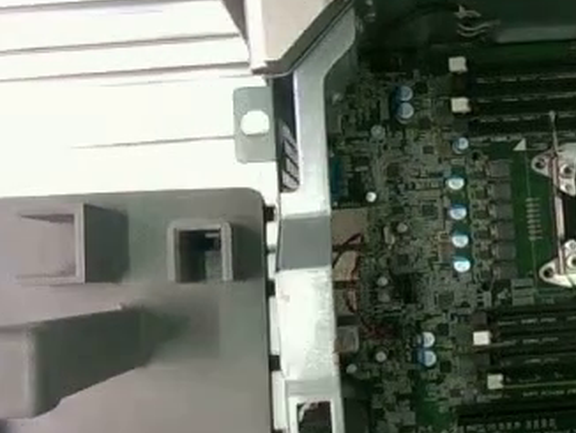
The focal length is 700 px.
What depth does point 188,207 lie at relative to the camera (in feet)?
1.25

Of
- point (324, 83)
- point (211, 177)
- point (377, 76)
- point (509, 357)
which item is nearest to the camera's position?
point (324, 83)

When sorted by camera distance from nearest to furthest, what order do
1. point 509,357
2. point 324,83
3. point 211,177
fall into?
point 324,83 < point 509,357 < point 211,177

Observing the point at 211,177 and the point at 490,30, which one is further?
the point at 211,177

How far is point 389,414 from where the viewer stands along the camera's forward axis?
34.8 cm

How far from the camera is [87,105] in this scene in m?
0.40

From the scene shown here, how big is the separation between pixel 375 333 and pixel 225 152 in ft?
0.41

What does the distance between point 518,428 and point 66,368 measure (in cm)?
21.5

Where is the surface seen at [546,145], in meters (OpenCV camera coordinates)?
(0.133, -0.037, 0.346)

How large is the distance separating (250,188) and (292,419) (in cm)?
19.1

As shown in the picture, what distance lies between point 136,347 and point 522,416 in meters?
0.20

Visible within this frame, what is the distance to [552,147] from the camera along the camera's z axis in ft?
1.13

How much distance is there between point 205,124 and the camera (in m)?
0.39

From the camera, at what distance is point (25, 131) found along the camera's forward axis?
400 mm

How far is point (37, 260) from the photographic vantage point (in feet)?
1.27

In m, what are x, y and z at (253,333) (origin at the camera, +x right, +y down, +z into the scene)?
(-0.017, 0.062, 0.373)

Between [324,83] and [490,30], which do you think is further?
[490,30]

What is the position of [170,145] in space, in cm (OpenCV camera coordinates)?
(-6.2, -3.8, 39.0)

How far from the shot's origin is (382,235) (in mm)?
354

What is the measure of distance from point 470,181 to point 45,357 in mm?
214

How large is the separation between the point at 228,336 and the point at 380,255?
91 mm

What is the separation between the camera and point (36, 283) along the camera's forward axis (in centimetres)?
35.9
